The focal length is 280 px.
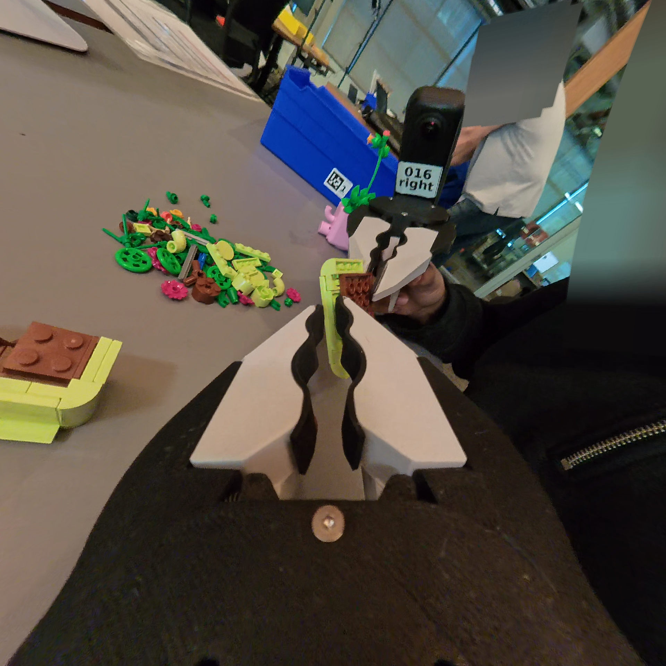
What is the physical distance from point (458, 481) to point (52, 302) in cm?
18.4

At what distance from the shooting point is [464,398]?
0.266 feet

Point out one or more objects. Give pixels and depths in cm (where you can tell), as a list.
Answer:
- grey table (108, 144): 22.2 cm
- green stem (377, 173)
- blue bin (317, 133): 41.6 cm
- brown studded plate (357, 288): 15.9 cm

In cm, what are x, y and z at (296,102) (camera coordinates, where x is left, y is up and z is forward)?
(5.1, 32.4, 39.3)

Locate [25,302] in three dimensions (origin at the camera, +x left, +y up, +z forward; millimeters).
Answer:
(141, 14, 128)

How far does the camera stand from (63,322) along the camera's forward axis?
5.22 inches

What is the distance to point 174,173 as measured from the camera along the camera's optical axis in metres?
0.256

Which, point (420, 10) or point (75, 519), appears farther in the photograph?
point (420, 10)

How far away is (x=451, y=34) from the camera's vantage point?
4.594 meters

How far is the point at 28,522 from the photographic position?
0.093 m

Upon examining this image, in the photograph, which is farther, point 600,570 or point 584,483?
point 584,483

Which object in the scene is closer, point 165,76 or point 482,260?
point 165,76

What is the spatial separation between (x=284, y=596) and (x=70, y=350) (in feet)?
0.329

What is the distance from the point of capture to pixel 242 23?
164.3 cm

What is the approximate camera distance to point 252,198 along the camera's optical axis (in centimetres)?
32.1

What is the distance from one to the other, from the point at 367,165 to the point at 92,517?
48.9cm

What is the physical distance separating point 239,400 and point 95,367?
0.182 feet

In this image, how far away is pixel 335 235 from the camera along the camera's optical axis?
14.58 inches
